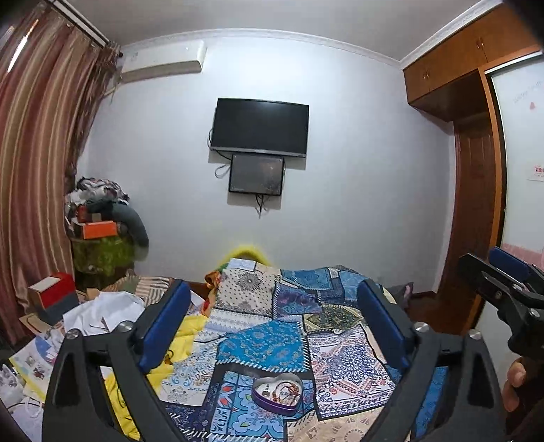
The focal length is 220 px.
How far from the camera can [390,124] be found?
1.658 metres

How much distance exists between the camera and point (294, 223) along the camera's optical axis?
1.714 m

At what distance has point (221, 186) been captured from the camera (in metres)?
1.642

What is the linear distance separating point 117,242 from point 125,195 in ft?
1.301

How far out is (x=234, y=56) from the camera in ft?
4.924

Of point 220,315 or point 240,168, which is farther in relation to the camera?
point 240,168

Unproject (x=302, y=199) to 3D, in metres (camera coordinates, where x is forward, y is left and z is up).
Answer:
(1.692, -0.237, 0.168)

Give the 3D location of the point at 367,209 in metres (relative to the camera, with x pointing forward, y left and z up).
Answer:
(1.735, -0.825, 0.099)

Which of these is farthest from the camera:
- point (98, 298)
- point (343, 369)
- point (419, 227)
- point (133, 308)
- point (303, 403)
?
point (419, 227)

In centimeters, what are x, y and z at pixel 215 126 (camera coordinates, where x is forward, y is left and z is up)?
(151.3, 43.4, 72.6)

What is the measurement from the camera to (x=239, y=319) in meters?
0.710

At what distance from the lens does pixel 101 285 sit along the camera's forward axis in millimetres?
1191

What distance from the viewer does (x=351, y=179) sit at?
1.695 meters

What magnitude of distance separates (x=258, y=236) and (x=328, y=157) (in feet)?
2.781

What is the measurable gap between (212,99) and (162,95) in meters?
0.498

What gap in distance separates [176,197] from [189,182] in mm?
163

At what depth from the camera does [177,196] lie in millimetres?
1624

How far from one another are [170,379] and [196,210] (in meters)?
1.429

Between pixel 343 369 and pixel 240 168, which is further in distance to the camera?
pixel 240 168

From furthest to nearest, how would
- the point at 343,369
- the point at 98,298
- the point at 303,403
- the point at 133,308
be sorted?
the point at 133,308, the point at 98,298, the point at 343,369, the point at 303,403

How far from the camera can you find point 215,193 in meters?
1.644

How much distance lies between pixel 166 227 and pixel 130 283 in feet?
2.316

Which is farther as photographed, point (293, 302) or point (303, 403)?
point (293, 302)
